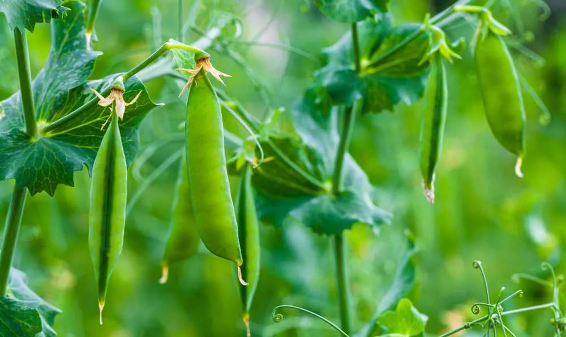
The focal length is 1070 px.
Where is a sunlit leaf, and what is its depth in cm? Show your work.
Position in the image: (376, 67)
Endpoints: (321, 87), (427, 46)
Apparent size = sqrt((427 - 321)**2 + (87 - 46)**2) = 114 px
True size ~ 5.0 cm
Depth = focal length * true size / apparent size = 1070 * 5.0 / 114 = 46.9 cm
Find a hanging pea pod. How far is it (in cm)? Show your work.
Position in the image: (210, 168)
Endpoints: (197, 61), (241, 281)
Apparent size = sqrt((241 - 197)**2 + (281 - 61)**2) = 224 px
True size ~ 7.4 cm
Depth = focal length * true size / apparent size = 1070 * 7.4 / 224 = 35.3 cm
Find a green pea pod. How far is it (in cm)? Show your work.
Position in the image: (107, 208)
Endpoints: (100, 322), (114, 112)
Apparent size = sqrt((114 - 100)**2 + (322 - 112)**2) = 210 px
True size ~ 6.8 cm
Depth = focal length * true size / apparent size = 1070 * 6.8 / 210 = 34.6 cm
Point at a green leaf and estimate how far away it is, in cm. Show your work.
Position in the image: (318, 165)
Endpoints: (292, 112), (338, 232)
Apparent size = sqrt((338 - 292)**2 + (232 - 112)**2) = 129 px
True size ~ 5.9 cm
Depth = focal length * true size / apparent size = 1070 * 5.9 / 129 = 48.9 cm
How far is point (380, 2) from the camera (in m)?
0.440
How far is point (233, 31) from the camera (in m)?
0.532
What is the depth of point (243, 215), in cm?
41.8
